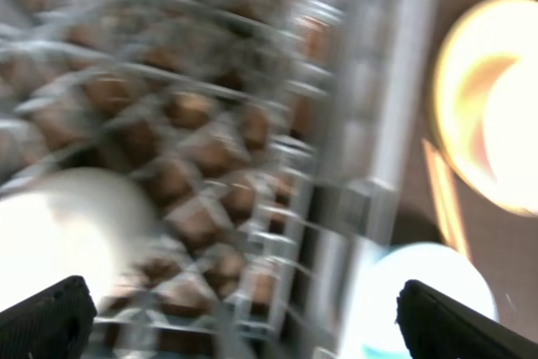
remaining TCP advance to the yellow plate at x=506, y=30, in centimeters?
Approx. 25 centimetres
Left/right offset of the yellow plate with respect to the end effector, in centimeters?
Right: 24 centimetres
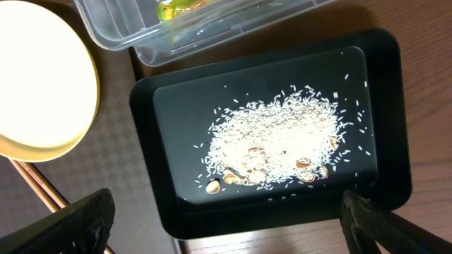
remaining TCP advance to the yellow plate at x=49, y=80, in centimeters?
Approx. 20 centimetres
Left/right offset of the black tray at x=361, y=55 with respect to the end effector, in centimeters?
Right: 15 centimetres
